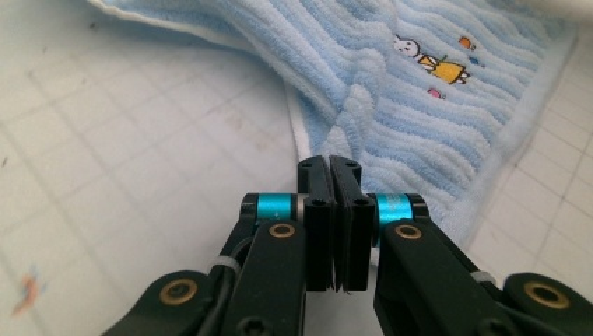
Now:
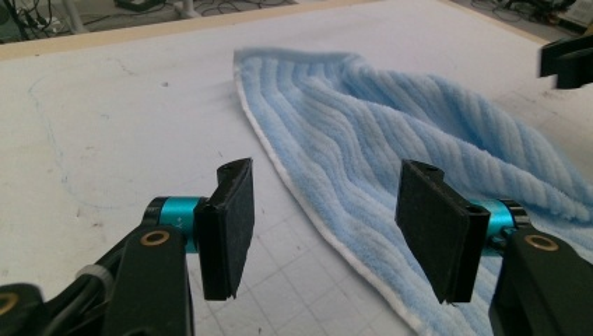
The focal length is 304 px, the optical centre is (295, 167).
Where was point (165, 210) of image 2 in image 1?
on the gripper
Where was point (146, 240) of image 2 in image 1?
on the gripper
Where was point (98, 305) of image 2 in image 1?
on the gripper
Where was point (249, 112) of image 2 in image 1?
out of view
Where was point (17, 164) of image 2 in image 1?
out of view
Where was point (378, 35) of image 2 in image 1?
out of view
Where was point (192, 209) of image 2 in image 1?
on the gripper
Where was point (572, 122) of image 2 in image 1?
out of view
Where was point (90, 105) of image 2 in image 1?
out of view
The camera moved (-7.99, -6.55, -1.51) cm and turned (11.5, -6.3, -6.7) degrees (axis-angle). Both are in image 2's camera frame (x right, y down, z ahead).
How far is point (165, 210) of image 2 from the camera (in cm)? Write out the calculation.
Match in image 1: it moves with the camera, so can't triangulate
Depth: about 7.8 cm
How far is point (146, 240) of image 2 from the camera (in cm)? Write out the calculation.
Match in image 1: it moves with the camera, so can't triangulate
Depth: about 6.7 cm
